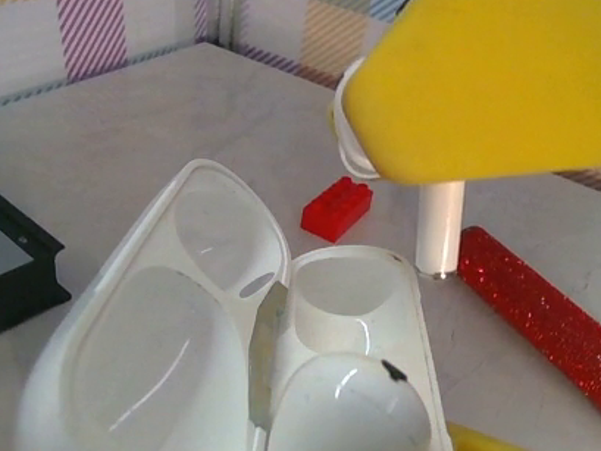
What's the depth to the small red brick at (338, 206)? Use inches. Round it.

18

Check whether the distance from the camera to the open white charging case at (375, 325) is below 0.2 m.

Yep

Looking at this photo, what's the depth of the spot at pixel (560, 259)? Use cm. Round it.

47

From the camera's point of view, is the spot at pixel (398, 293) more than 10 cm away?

Nope

